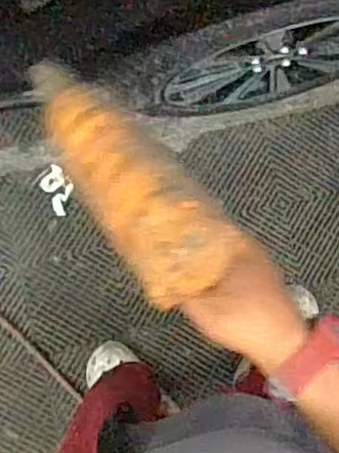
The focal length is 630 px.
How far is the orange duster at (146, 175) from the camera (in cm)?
44.8
